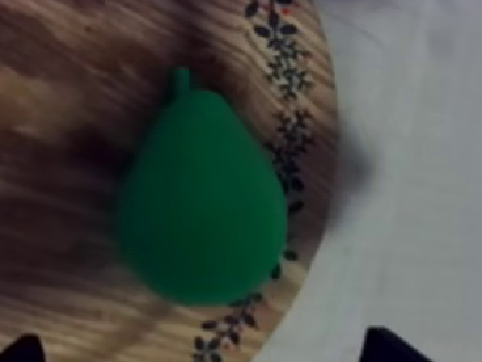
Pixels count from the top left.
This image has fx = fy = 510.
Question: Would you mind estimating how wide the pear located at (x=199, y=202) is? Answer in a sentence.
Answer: The real-world width of the pear located at (x=199, y=202) is close to 61 millimeters.

